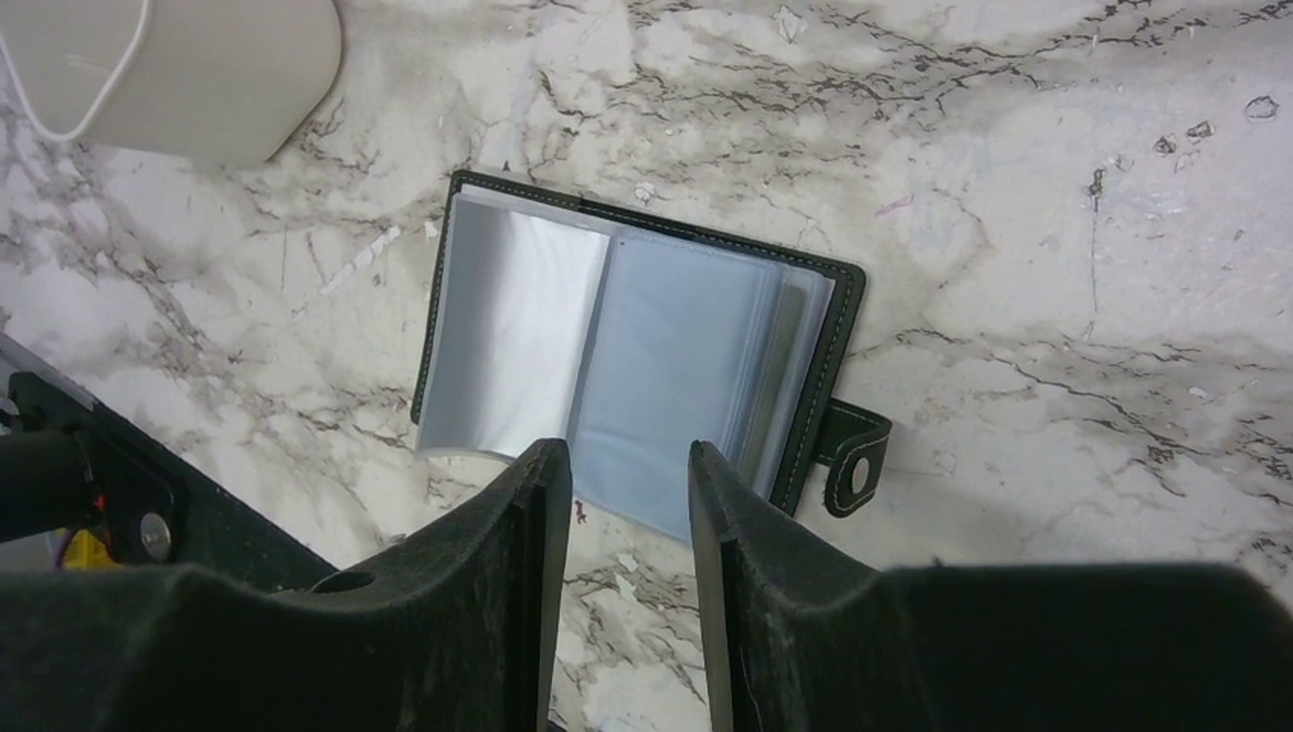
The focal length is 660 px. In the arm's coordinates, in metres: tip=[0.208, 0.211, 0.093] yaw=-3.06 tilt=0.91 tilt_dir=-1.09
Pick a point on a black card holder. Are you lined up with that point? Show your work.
Black card holder: pixel (828, 430)
Where the gripper would land if lowered vertically: (728, 419)
Gap right in the picture ≈ 0.028 m
Gap up in the picture ≈ -0.004 m
Picture right, in the arm's axes = (cos(yaw), sin(yaw)) = (cos(-3.06), sin(-3.06)) = (-0.997, -0.082)
Picture up, in the arm's axes = (-sin(yaw), cos(yaw)) = (0.082, -0.997)
Move = gap right × picture right + gap up × picture up = 0.028 × (-0.997, -0.082) + (-0.004) × (0.082, -0.997) = (-0.028, 0.002) m
Target = tip + move = (0.208, 0.211) + (-0.028, 0.002) = (0.180, 0.213) m
Length of the move = √((-0.028)² + 0.002²) = 0.028 m
Lined up (within 0.02 m)? 0.028 ≥ 0.02, so no
